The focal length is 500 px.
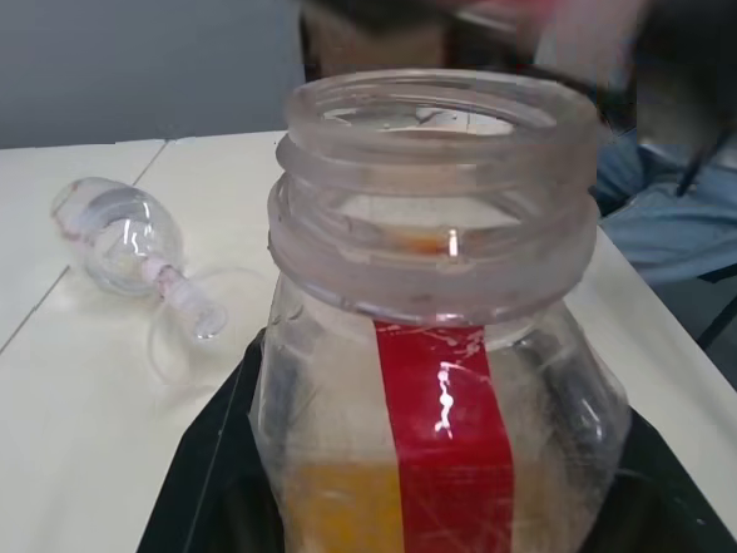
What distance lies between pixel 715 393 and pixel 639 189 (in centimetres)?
80.7

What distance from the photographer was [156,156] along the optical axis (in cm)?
52.8

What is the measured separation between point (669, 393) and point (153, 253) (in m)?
0.29

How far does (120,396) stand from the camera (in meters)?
0.25

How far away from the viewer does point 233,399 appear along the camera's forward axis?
6.9cm

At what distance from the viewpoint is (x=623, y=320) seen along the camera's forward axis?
28.7 centimetres

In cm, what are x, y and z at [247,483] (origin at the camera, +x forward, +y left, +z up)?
(5.9, 1.5, -2.5)

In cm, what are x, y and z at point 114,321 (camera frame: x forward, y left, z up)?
(29.8, 15.5, -2.8)

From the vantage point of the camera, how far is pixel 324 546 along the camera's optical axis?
0.201ft

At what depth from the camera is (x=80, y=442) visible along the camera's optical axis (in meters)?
0.23

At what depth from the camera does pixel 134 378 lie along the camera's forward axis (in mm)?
260

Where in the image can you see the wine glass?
(119, 241)

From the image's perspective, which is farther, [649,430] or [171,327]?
[171,327]

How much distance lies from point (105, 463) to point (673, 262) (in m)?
0.93

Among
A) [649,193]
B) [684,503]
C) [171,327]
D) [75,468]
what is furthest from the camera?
[649,193]

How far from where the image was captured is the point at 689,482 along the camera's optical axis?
63mm

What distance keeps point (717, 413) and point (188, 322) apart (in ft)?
0.87

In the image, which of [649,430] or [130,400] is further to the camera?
[130,400]
